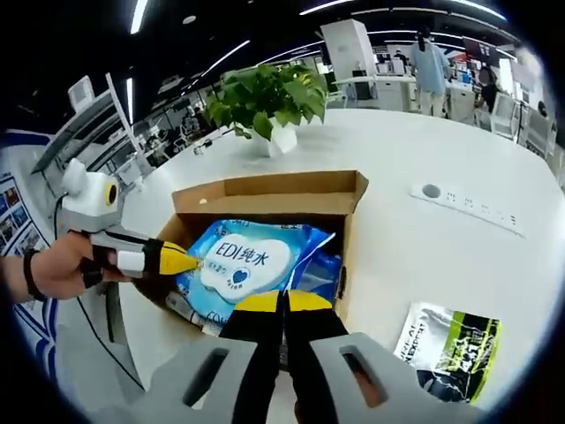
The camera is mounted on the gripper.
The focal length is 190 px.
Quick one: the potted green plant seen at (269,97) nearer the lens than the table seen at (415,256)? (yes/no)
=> No
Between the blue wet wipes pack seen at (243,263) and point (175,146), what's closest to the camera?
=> The blue wet wipes pack seen at (243,263)
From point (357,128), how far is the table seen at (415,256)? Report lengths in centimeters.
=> Approx. 52.4 cm
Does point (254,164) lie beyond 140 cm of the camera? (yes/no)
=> No
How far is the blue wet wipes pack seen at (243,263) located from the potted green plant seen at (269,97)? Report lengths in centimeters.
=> Approx. 42.4 cm
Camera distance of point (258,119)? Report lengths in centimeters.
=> Approx. 40.5 cm
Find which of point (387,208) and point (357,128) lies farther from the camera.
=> Point (357,128)
